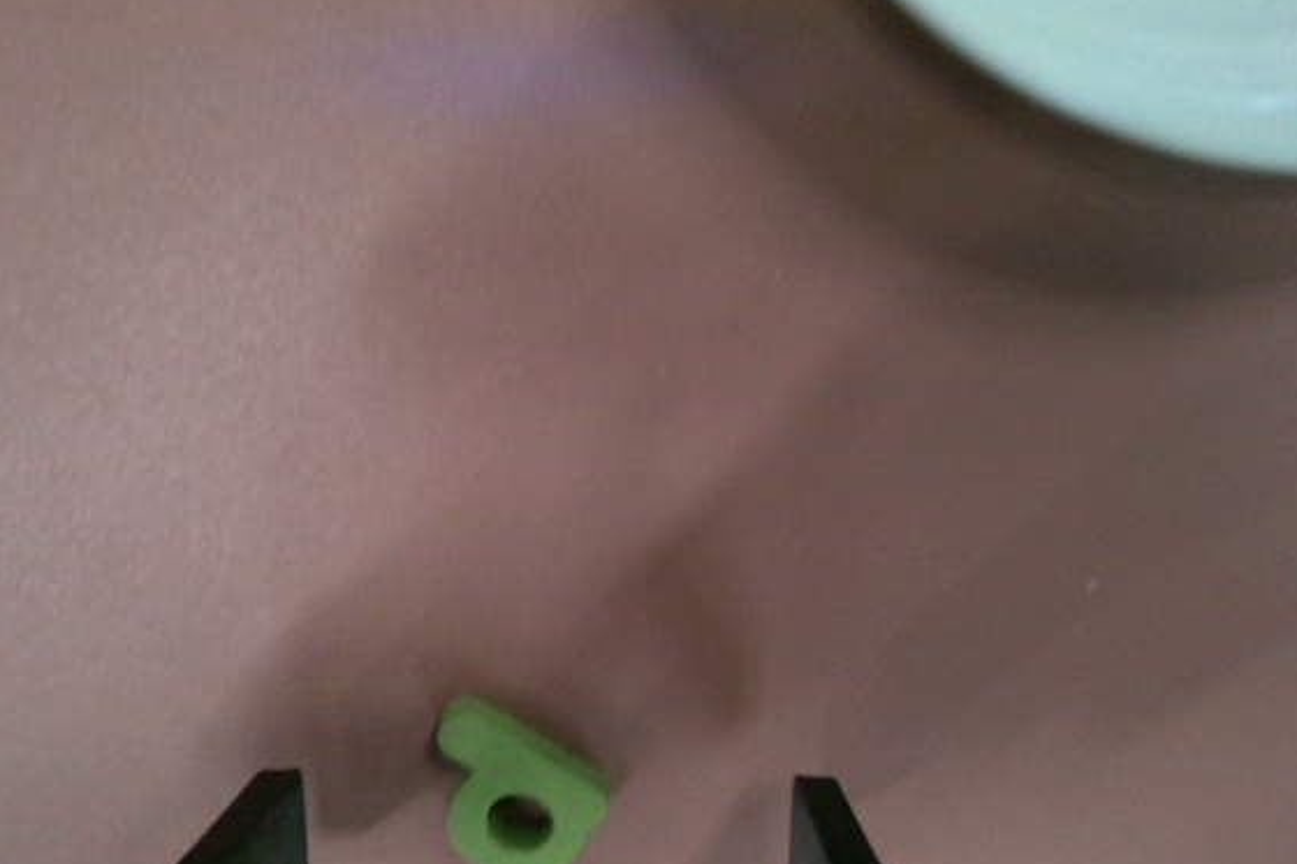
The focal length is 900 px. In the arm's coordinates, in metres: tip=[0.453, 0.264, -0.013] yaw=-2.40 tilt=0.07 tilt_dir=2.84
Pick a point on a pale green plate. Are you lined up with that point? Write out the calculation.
Pale green plate: pixel (1189, 33)
Where the gripper would land: (555, 802)
Error right in the picture: about 0.096 m
Error up in the picture: about 0.128 m
Picture right, in the arm's axes = (cos(yaw), sin(yaw)) = (cos(-2.40), sin(-2.40)) = (-0.737, -0.675)
Picture up, in the arm's axes = (-sin(yaw), cos(yaw)) = (0.675, -0.737)
Move = error right * picture right + error up * picture up = 0.096 * (-0.737, -0.675) + 0.128 * (0.675, -0.737) = (0.016, -0.159) m
Target = tip + move = (0.453, 0.264) + (0.016, -0.159) = (0.469, 0.105) m
Length of the move = sqrt(0.016^2 + (-0.159)^2) = 0.160 m
Lined up (within 0.02 m)? 0.160 >= 0.02, so no
